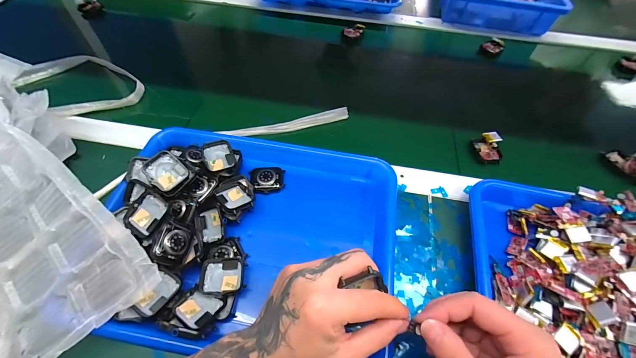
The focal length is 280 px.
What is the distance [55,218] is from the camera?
27.4 cm

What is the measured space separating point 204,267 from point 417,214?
0.261m

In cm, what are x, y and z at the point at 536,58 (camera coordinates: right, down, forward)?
(81.8, -45.1, 104.4)

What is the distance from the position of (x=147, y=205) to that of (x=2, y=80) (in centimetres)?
19.5

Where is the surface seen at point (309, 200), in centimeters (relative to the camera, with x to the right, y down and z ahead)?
(-1.2, 2.8, 37.2)

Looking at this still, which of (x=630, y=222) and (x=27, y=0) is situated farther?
(x=27, y=0)

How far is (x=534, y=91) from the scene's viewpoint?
110.5 cm

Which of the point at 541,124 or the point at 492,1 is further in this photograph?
the point at 541,124

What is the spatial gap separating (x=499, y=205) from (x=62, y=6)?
40.99 inches

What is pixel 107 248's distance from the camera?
0.264 metres

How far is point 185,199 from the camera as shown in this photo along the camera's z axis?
328mm

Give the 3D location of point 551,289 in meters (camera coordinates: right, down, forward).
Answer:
(0.230, 0.108, 0.274)

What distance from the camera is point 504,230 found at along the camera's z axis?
1.126ft

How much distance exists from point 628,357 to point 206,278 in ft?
1.270

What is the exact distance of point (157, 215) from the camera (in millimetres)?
297

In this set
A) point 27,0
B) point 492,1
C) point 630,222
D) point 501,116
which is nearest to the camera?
point 630,222

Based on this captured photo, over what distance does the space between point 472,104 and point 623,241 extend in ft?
4.031

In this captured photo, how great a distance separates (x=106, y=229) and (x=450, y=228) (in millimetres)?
379

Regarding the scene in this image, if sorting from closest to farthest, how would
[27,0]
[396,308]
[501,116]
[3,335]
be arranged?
1. [396,308]
2. [3,335]
3. [27,0]
4. [501,116]

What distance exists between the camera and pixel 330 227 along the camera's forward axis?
1.165 feet

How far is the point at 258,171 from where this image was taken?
0.369 meters

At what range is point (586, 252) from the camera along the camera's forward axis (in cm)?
29.6

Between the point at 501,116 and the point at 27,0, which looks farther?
the point at 501,116
